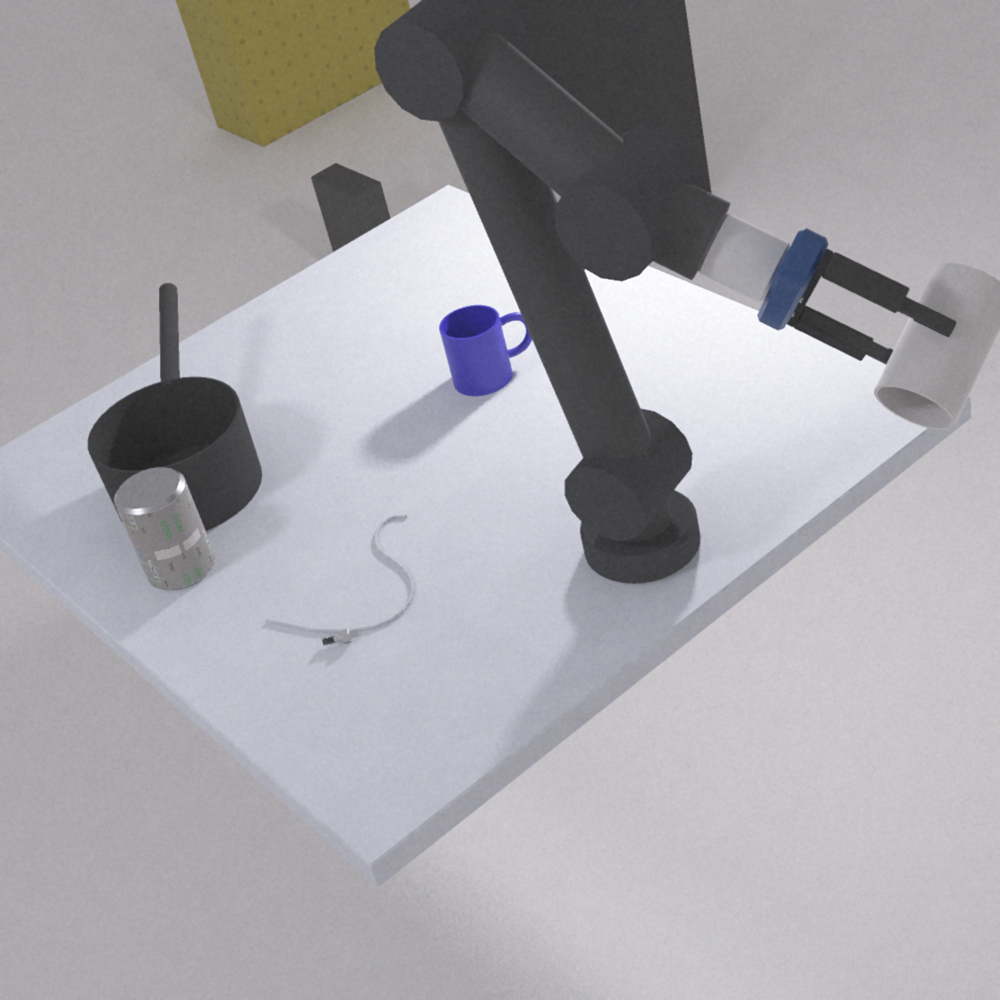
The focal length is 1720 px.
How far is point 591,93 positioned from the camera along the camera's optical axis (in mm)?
3828

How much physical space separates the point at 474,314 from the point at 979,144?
223.6 centimetres

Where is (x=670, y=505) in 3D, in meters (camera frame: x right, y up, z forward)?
(0.166, -0.005, 1.671)

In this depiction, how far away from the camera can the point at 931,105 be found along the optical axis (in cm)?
399.7

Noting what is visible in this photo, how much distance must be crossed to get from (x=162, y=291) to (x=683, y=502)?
0.719 m

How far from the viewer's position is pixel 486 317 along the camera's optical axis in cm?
195.1

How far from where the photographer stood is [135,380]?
211.8 cm

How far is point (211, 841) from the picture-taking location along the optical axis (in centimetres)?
265.0

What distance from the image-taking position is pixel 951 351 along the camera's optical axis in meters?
1.289

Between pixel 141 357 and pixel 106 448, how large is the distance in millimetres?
1976

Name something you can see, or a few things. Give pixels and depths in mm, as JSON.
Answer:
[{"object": "mug", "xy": [479, 348], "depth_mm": 1905}, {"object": "pot", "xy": [180, 432], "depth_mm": 1959}]

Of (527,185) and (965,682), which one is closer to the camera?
(527,185)

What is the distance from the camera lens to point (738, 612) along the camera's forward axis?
2812 mm

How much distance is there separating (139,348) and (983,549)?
195.3 cm

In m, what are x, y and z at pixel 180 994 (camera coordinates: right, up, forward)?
(-0.452, -0.699, 2.434)

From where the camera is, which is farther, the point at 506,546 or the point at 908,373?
the point at 506,546

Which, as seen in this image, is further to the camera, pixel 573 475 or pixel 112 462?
pixel 112 462

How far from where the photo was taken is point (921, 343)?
1.296 meters
